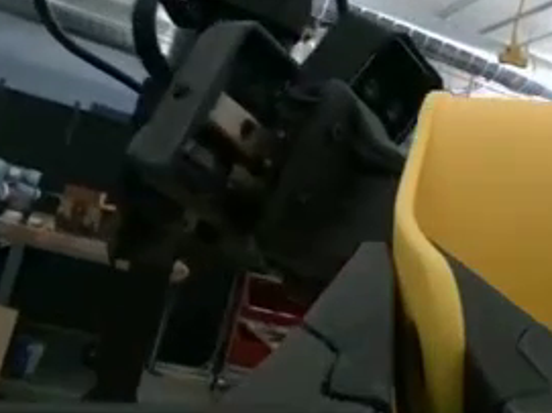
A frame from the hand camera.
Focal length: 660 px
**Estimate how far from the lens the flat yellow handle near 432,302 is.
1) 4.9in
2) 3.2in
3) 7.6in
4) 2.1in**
2

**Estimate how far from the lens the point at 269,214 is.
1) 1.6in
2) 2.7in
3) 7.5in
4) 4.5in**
3

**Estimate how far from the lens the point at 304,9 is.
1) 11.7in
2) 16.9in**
1

